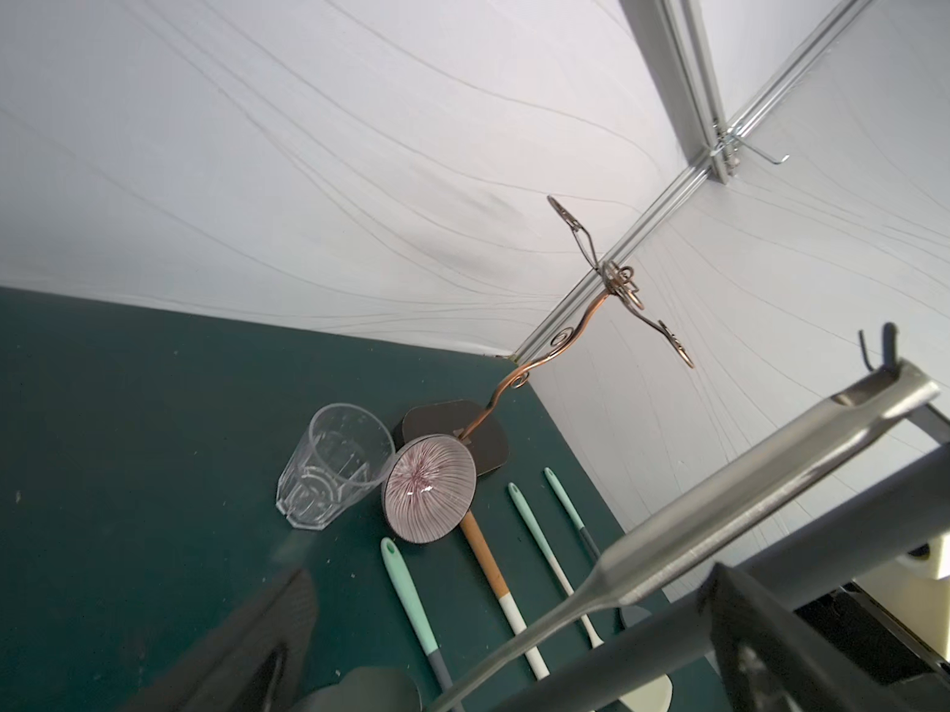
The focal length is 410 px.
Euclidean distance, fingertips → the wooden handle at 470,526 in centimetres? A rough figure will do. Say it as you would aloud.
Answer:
Forty-four centimetres.
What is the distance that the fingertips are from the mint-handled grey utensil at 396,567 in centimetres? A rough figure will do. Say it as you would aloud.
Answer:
Thirty-six centimetres.
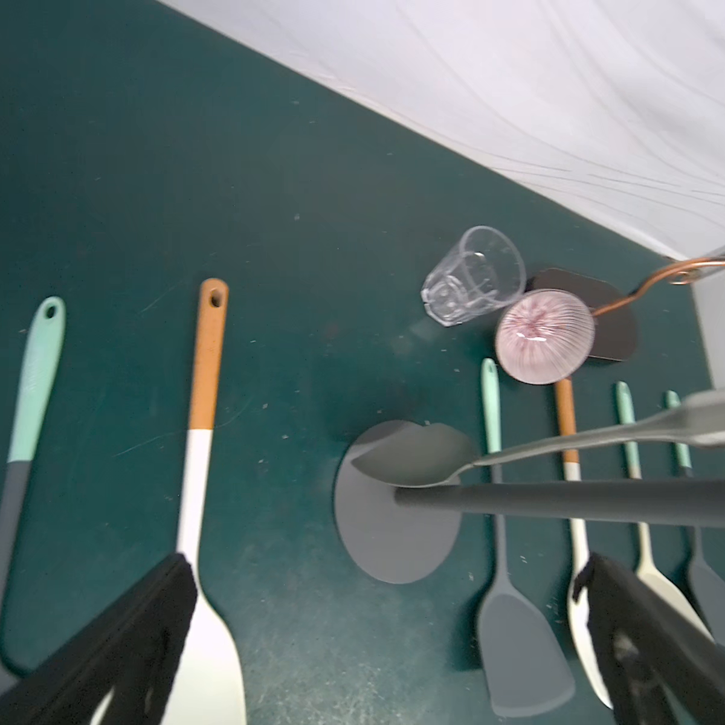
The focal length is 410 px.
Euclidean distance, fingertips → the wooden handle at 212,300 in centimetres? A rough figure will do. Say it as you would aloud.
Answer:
Thirty-two centimetres.
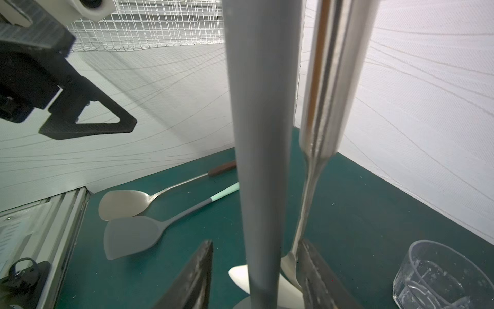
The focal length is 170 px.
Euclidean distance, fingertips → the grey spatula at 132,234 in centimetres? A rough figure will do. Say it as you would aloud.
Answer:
Thirty-six centimetres.
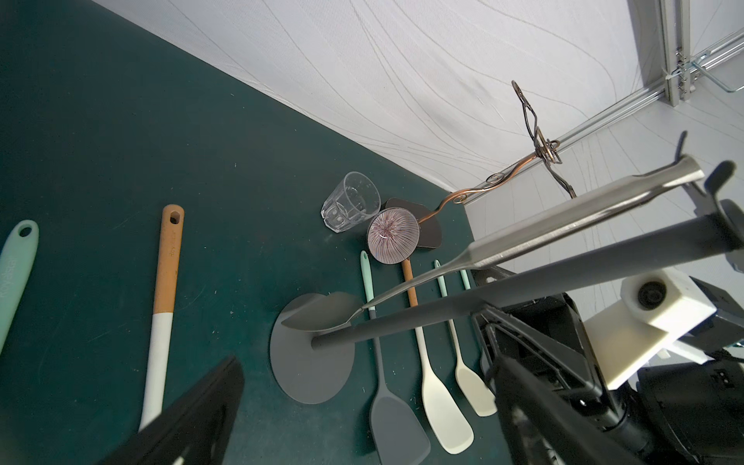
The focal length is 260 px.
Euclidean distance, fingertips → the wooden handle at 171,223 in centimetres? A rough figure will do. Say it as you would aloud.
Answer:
Thirty-three centimetres.
